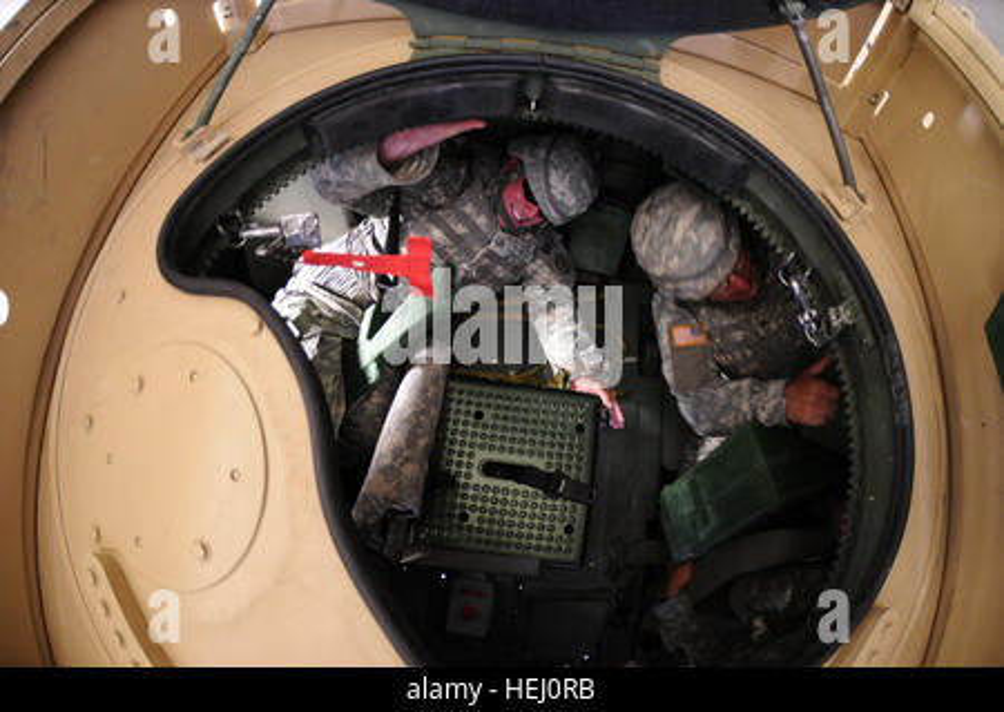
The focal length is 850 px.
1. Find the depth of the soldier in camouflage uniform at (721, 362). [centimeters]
Close to 192.3 cm.
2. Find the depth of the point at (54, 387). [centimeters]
Close to 142.5 cm.
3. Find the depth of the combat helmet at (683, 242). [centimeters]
Close to 171.7 cm.
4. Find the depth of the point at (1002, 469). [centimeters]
Close to 126.3 cm.
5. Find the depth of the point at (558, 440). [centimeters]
Close to 179.8 cm.
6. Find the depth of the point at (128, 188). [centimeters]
Close to 151.8 cm.
